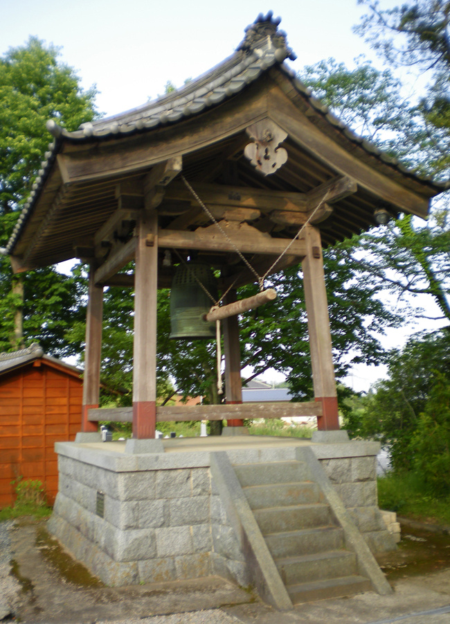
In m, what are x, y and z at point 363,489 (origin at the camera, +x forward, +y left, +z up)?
(5.69, -1.53, -1.96)

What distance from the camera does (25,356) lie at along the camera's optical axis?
11211 mm

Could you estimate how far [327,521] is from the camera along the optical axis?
478 cm

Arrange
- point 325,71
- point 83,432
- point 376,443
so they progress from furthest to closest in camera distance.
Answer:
1. point 325,71
2. point 83,432
3. point 376,443

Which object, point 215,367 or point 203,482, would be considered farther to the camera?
point 215,367

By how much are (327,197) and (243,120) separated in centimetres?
147

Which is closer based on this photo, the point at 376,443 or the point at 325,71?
the point at 376,443

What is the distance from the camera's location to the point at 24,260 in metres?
7.55

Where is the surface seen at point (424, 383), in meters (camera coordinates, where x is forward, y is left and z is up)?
(11.59, -4.46, -1.61)

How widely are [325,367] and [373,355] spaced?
17.4 ft

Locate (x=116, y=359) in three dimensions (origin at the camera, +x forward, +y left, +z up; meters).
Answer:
(11.80, 2.47, -1.08)

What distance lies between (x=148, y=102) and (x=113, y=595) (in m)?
5.66

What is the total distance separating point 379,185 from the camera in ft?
19.8

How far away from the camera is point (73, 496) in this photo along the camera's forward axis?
21.7 ft

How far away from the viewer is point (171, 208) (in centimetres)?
581

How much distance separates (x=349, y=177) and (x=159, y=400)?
30.1 feet

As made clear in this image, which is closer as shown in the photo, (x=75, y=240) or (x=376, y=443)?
(x=376, y=443)

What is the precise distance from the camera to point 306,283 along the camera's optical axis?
639cm

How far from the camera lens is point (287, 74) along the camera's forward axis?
5.32 meters

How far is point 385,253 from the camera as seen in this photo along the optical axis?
12.5 metres

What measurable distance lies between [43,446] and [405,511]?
770 cm

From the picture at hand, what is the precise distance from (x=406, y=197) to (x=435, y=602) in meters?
4.24

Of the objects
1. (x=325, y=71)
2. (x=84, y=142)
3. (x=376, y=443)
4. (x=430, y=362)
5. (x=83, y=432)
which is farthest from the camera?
(x=325, y=71)
